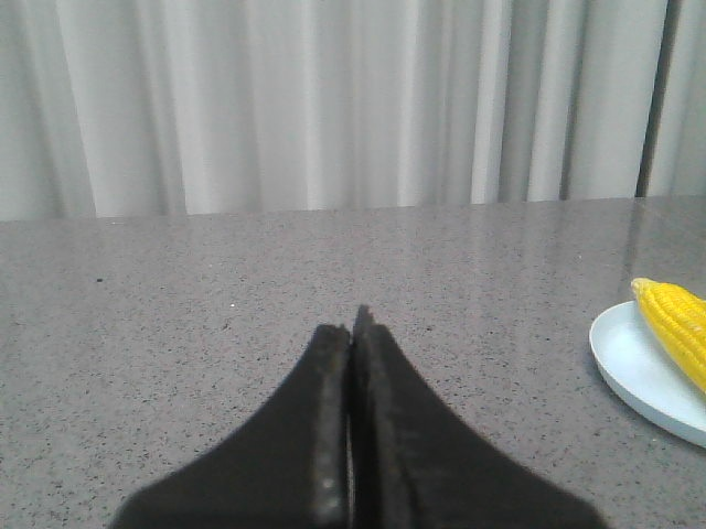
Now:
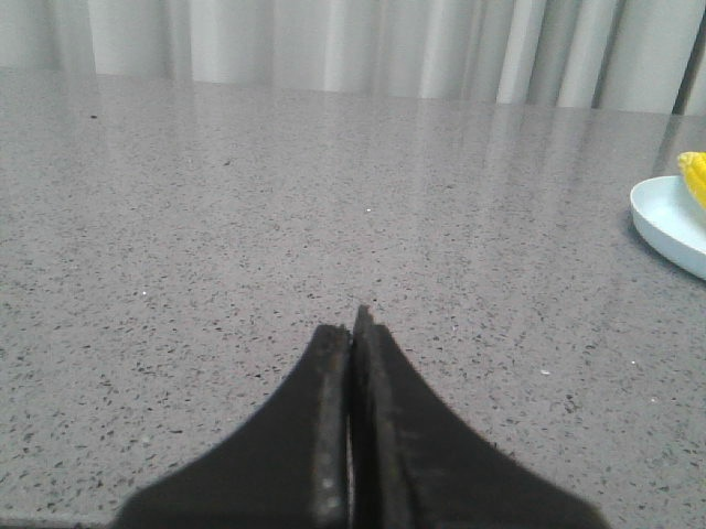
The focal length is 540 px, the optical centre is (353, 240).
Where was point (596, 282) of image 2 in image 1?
[562, 442]
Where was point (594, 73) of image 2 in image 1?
[557, 167]
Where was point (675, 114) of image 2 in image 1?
[638, 196]
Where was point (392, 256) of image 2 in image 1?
hidden
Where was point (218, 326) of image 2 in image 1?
out of view
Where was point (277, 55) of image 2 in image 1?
[263, 181]
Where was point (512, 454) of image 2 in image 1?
out of view
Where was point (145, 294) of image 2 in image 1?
hidden
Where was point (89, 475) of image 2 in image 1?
out of view
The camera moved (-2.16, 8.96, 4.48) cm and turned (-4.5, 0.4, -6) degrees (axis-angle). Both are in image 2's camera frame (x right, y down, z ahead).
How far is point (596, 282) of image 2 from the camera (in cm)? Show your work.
Match in image 1: (562, 442)
Lens distortion: small
Corrected for the turn = (562, 442) rotated by (4.5, -0.4, 6) degrees = (533, 414)
Shift in y = 414 - 282 = 132 px
Pixels from centre = 414 - 240 = 174 px
Depth = (focal length * move down - pixels from centre * move ahead) / shift = (540 * 8.96 - 174 * 4.48) / 132 = (4838.4 - 779.52) / 132 = 4058.88 / 132 = 30.7 cm
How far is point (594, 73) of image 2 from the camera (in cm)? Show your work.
Match in image 1: (557, 167)
Lens distortion: small
Corrected for the turn = (557, 167) rotated by (4.5, -0.4, 6) degrees = (564, 145)
Shift in y = 145 - 73 = 72 px
Pixels from centre = 145 - 240 = -95 px
Depth = (focal length * move down - pixels from centre * move ahead) / shift = (540 * 8.96 - (-95) * 4.48) / 72 = (4838.4 - (-425.6)) / 72 = 5264 / 72 = 73.1 cm
